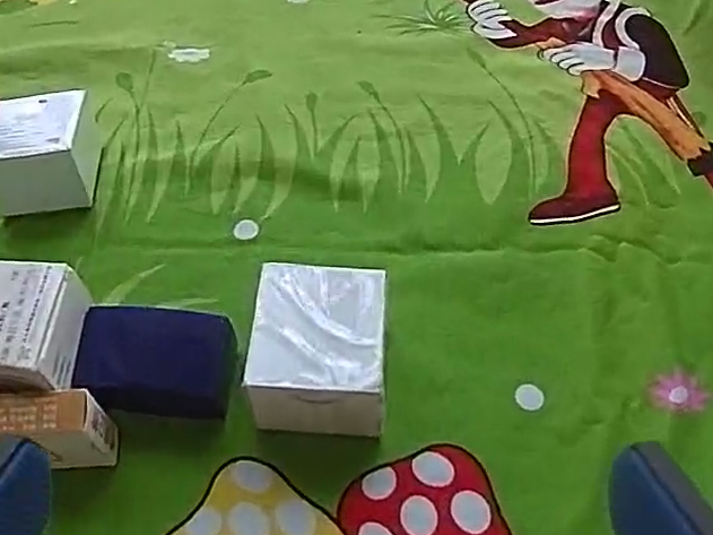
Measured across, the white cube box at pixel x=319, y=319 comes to 3.9 centimetres.
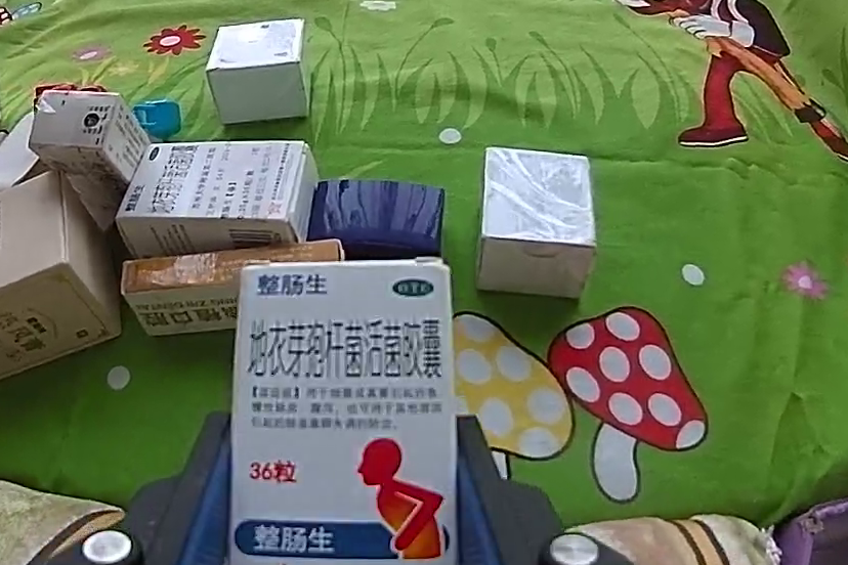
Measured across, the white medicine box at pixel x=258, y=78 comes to 4.5 centimetres.
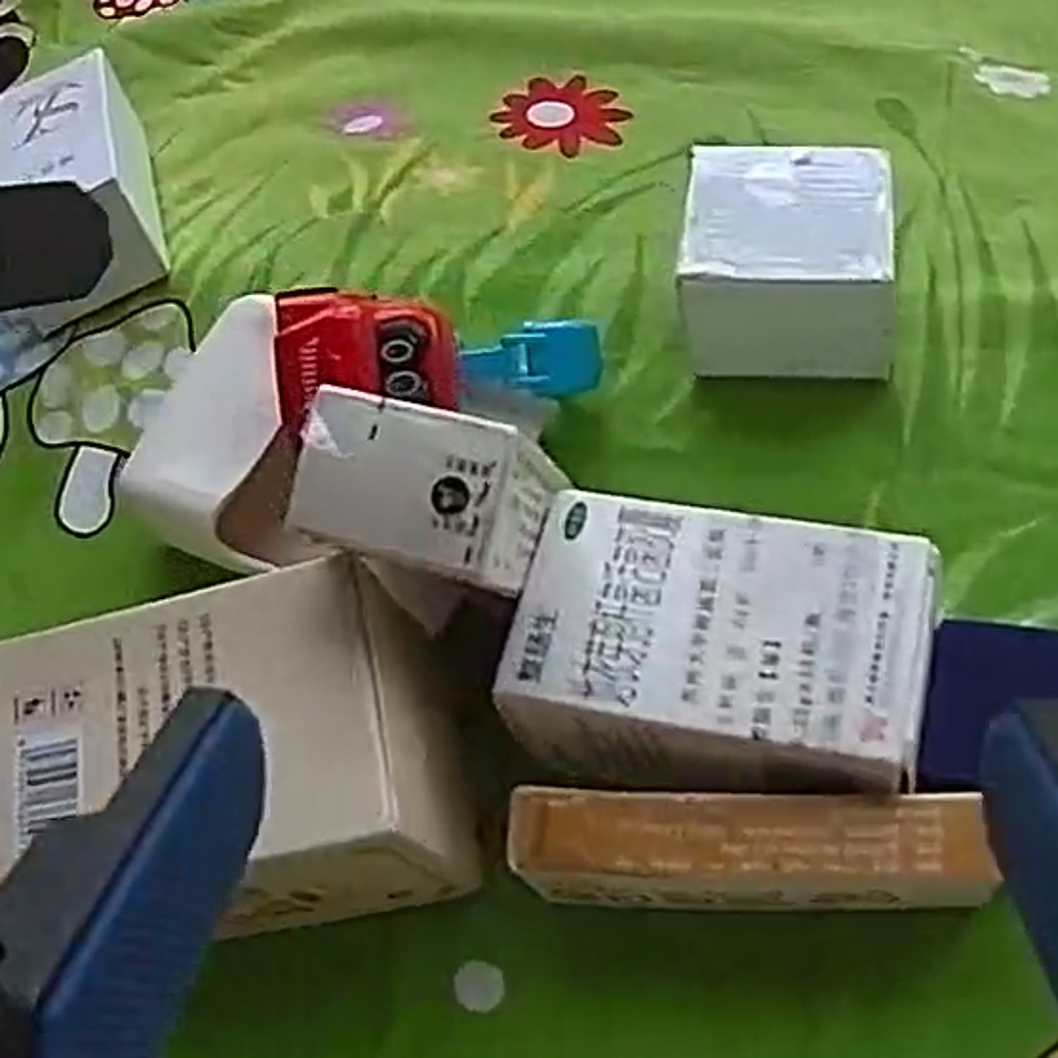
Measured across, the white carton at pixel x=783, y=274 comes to 4.4 centimetres.
